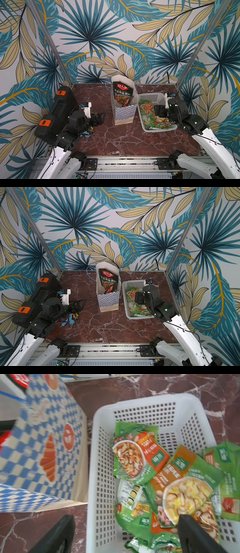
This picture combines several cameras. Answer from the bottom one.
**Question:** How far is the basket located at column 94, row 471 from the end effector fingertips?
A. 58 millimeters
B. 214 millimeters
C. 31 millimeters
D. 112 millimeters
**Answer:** B.

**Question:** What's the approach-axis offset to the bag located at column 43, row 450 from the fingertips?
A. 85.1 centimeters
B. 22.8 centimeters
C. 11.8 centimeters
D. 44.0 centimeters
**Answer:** C.

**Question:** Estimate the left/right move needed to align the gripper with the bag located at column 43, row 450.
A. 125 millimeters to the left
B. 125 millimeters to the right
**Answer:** A.

